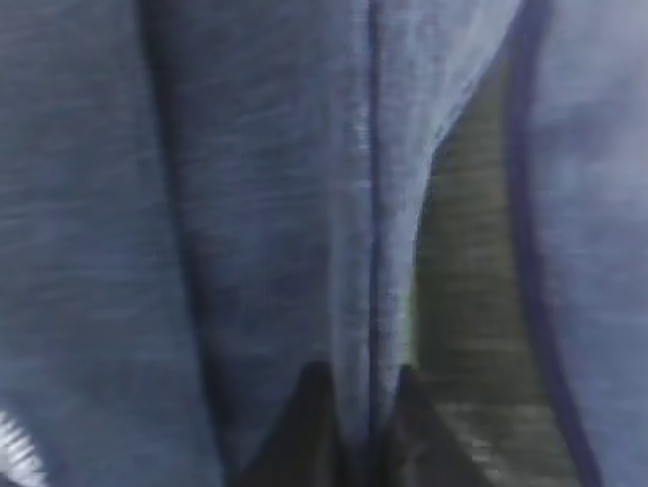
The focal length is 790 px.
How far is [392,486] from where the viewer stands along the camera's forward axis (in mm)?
85

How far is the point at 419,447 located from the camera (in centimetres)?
9.1

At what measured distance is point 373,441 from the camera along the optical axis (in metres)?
0.10

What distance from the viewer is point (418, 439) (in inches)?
3.64

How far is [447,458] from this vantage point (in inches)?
3.59
